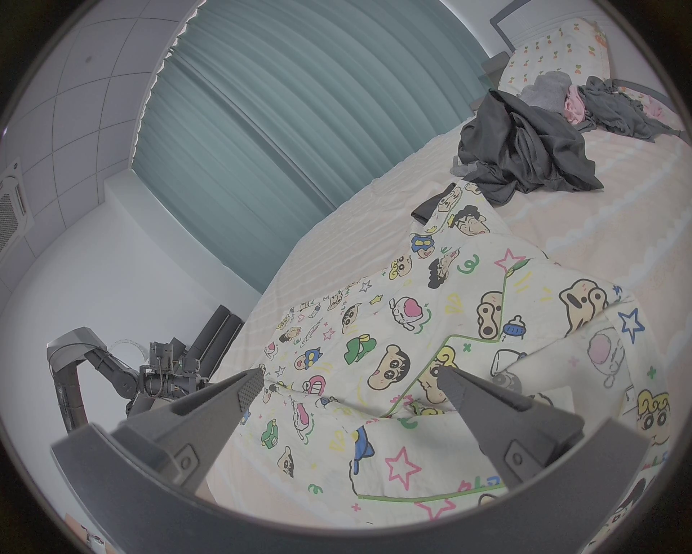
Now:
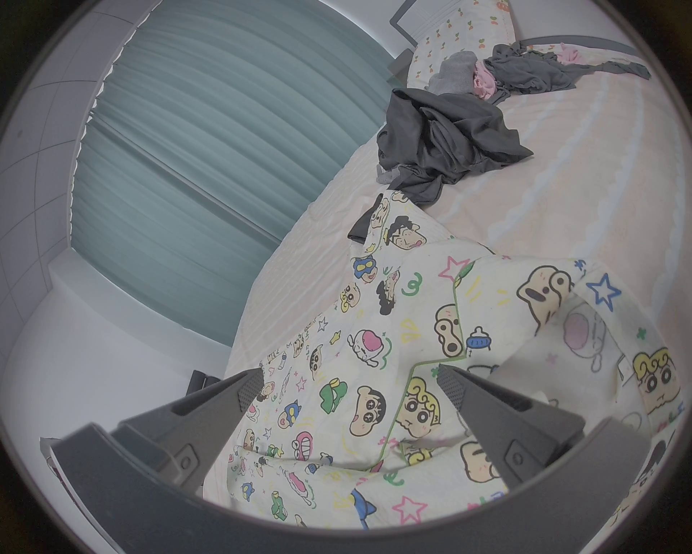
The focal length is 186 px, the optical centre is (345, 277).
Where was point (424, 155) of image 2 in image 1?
[505, 157]
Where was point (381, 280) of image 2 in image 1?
[436, 258]
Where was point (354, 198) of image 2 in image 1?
[423, 182]
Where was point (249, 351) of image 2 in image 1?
[281, 298]
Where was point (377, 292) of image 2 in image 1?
[430, 268]
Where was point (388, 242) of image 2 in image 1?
[452, 226]
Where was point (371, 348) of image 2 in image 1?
[410, 314]
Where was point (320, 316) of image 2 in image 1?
[365, 279]
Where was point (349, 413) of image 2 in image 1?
[371, 367]
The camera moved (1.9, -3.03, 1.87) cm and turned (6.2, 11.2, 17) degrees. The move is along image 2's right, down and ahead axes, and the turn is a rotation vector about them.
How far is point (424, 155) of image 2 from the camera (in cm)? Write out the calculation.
Same point in image 1: (505, 157)
Lens distortion: too large to triangulate
Depth ≈ 22.2 cm
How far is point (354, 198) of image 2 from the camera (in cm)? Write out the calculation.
Same point in image 1: (423, 182)
Lens distortion: too large to triangulate
Depth ≈ 51.4 cm
